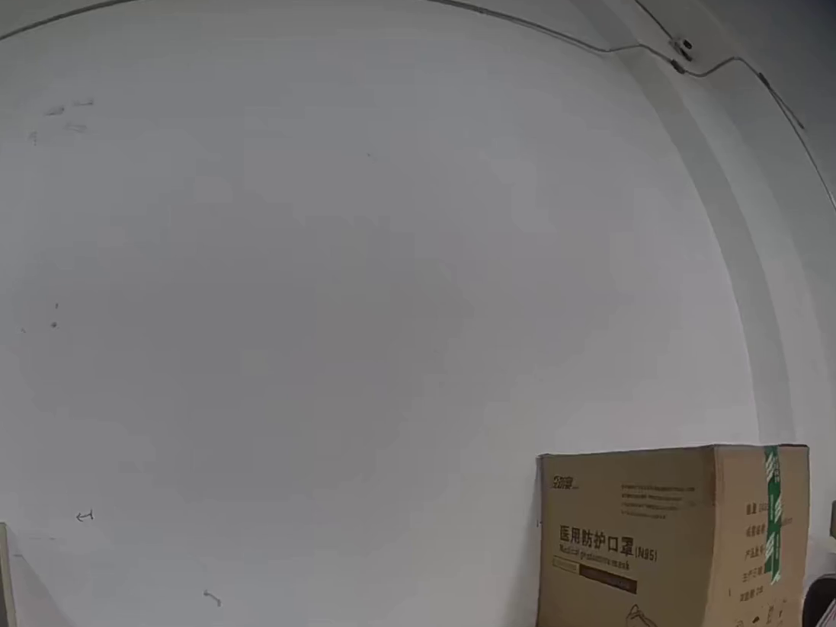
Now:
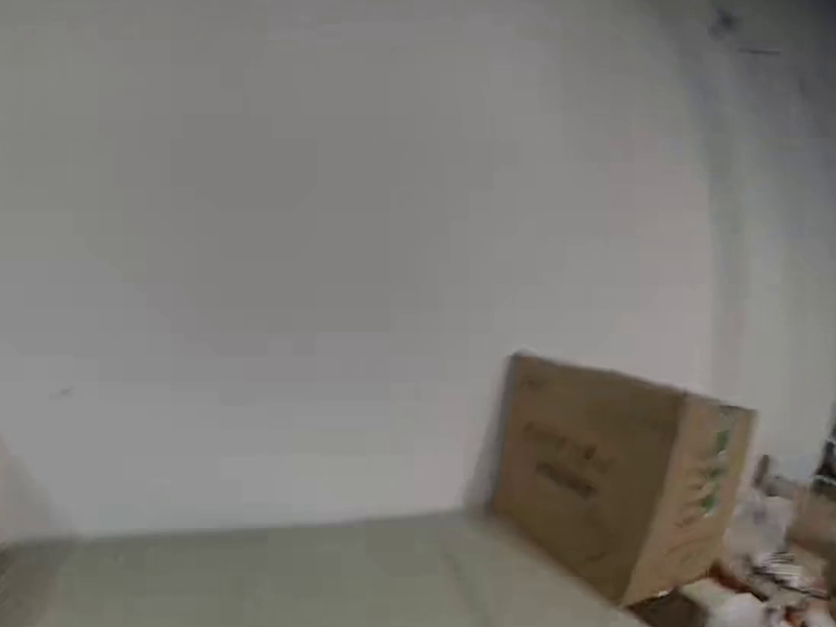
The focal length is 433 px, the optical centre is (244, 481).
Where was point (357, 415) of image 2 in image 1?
[375, 538]
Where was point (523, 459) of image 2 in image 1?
[563, 566]
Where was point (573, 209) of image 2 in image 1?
[582, 291]
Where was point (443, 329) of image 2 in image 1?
[460, 439]
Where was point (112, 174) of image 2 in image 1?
[131, 315]
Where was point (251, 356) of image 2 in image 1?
[262, 482]
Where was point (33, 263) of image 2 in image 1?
[63, 394]
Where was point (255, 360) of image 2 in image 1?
[265, 486]
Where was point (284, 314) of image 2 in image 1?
[292, 439]
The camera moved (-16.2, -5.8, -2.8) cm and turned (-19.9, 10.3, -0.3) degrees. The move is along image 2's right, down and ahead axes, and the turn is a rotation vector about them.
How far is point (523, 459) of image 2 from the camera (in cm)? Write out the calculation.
In image 1: (563, 566)
Lens distortion: too large to triangulate
Estimated depth ~ 110.4 cm
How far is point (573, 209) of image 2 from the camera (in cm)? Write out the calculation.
In image 1: (582, 291)
Lens distortion: too large to triangulate
Estimated depth ~ 94.3 cm
